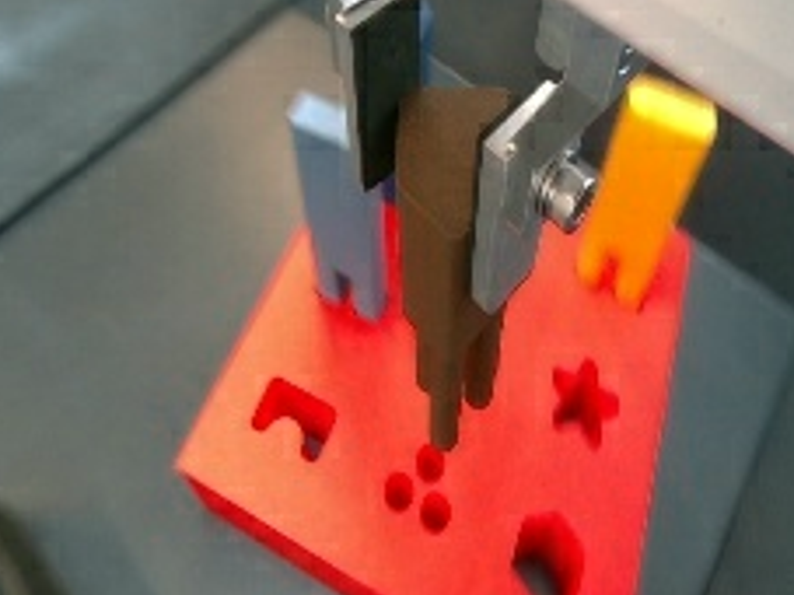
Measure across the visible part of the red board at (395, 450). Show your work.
Physical span ~ 23.8 cm
Opposite edges: (200, 419), (649, 491)
Apparent span = sqrt((649 - 200)**2 + (491 - 419)**2) = 455 px
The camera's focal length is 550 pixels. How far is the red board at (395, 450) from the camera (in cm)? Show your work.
Distance from the camera = focal length * physical span / apparent span = 550 * 23.8 / 455 = 28.8 cm
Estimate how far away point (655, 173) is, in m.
0.269
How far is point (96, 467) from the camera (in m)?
0.336
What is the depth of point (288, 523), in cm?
27.2
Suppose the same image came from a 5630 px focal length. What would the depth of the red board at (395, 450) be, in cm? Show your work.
Distance from the camera = focal length * physical span / apparent span = 5630 * 23.8 / 455 = 294.5 cm
